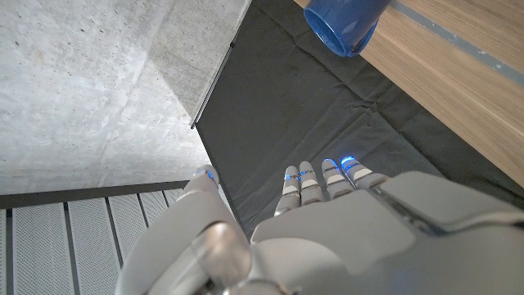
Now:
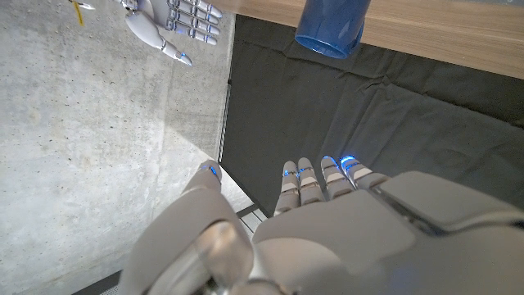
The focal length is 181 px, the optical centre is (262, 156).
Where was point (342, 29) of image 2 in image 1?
[351, 22]
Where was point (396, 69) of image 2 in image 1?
[387, 100]
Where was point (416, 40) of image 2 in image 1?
[411, 77]
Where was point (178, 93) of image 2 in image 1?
[173, 29]
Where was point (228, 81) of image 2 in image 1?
[231, 43]
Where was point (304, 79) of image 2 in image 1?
[304, 73]
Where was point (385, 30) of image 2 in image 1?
[389, 55]
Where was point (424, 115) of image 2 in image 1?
[393, 152]
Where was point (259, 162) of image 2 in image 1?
[235, 138]
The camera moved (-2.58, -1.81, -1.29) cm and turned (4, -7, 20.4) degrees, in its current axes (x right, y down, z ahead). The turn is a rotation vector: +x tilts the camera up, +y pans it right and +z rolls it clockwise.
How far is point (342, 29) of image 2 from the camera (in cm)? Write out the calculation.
Same point in image 1: (351, 22)
Lens distortion: small, but non-square pixels can throw off triangulation
Depth: about 24.0 cm
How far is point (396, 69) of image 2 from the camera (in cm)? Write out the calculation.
Same point in image 1: (387, 100)
Lens distortion: small, but non-square pixels can throw off triangulation
Depth: about 55.3 cm
